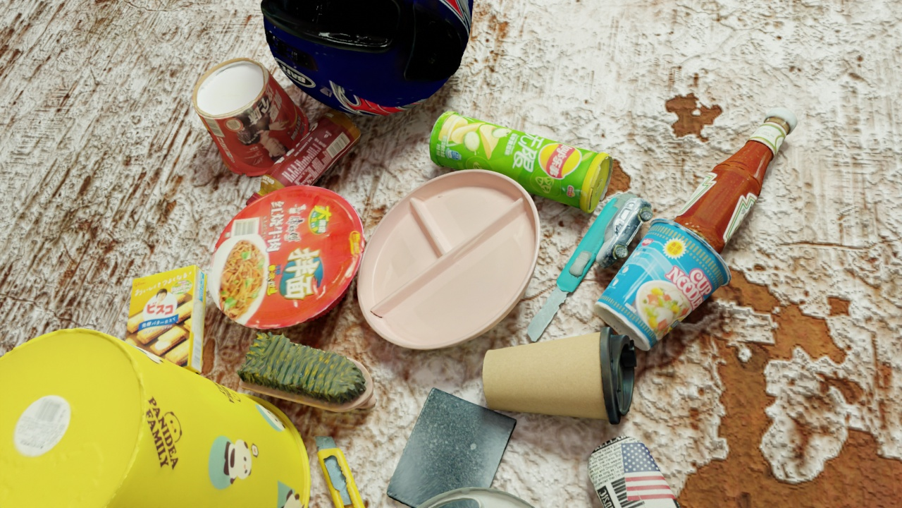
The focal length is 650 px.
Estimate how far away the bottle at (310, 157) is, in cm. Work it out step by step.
Edges: (248, 204), (341, 112)
Actual size ~ 17.3 cm
Apparent size = sqrt((341 - 248)**2 + (204 - 112)**2) = 131 px
Distance from the camera = focal length * actual size / apparent size = 650 * 17.3 / 131 = 85.8 cm
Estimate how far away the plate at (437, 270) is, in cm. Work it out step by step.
Edges: (360, 262), (536, 261)
Actual size ~ 19.9 cm
Apparent size = sqrt((536 - 360)**2 + (262 - 261)**2) = 176 px
Distance from the camera = focal length * actual size / apparent size = 650 * 19.9 / 176 = 73.5 cm
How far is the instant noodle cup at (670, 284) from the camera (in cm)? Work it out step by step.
Edges: (696, 234), (619, 332)
Actual size ~ 12.8 cm
Apparent size = sqrt((696 - 619)**2 + (332 - 234)**2) = 125 px
Distance from the camera = focal length * actual size / apparent size = 650 * 12.8 / 125 = 66.6 cm
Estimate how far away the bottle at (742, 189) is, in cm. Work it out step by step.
Edges: (788, 110), (698, 236)
Actual size ~ 17.1 cm
Apparent size = sqrt((788 - 698)**2 + (236 - 110)**2) = 155 px
Distance from the camera = focal length * actual size / apparent size = 650 * 17.1 / 155 = 71.7 cm
